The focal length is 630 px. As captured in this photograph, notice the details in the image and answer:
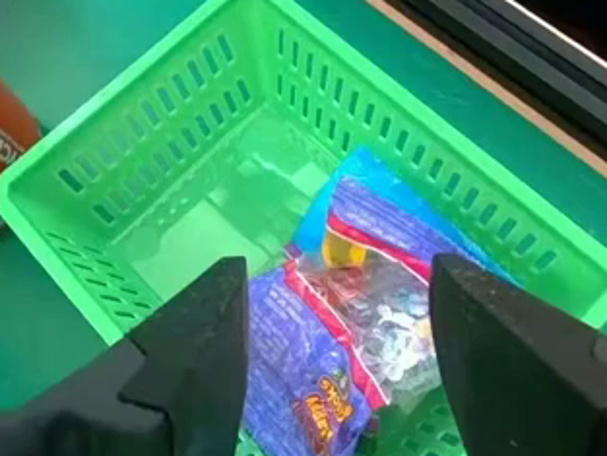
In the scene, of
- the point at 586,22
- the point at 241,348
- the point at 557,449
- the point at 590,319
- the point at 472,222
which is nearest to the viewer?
the point at 557,449

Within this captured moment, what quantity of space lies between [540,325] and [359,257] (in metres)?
0.121

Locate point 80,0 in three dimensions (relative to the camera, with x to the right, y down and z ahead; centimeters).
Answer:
(-10.3, -10.5, 28.1)

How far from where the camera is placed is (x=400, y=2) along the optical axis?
0.874 ft

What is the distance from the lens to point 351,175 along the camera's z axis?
0.212 meters

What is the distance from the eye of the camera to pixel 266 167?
0.242 metres

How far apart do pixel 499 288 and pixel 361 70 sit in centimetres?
11.8

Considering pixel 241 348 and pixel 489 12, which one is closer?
pixel 241 348

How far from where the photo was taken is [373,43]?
0.264m

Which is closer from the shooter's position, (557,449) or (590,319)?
(557,449)

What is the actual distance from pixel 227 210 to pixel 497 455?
166mm

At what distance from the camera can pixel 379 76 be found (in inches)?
7.62

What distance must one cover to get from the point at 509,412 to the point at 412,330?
0.349 feet

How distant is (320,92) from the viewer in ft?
0.711

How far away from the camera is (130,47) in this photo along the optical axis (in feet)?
0.888

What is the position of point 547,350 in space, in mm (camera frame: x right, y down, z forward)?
(27, 14, 73)

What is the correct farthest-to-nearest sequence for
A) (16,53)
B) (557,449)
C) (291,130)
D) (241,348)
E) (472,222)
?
(16,53)
(291,130)
(472,222)
(241,348)
(557,449)

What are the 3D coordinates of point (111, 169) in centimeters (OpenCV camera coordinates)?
(-6.6, -2.0, 21.3)

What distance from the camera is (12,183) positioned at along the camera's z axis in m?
0.188

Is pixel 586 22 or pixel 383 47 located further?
pixel 586 22

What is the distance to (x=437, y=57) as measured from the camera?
0.260 meters

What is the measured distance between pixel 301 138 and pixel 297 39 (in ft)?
0.145

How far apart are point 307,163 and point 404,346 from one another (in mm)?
85
